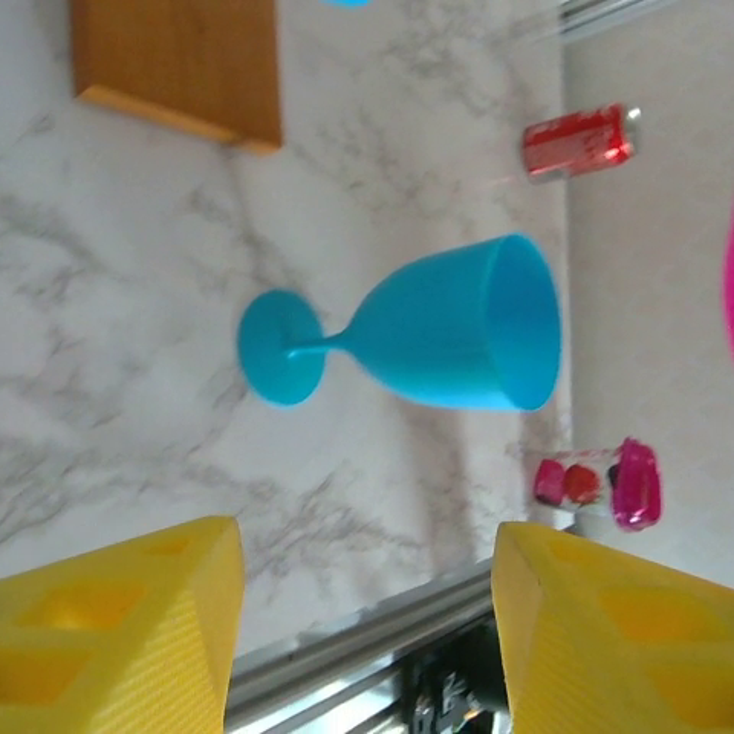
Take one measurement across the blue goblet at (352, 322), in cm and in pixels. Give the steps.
Physical size ≈ 18.4 cm
Edge pixels: (240, 322), (561, 322)
Size in the image = 561 - 240 = 321 px
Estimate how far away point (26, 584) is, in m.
0.068
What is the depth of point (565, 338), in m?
0.749
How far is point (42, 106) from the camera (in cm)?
27.5
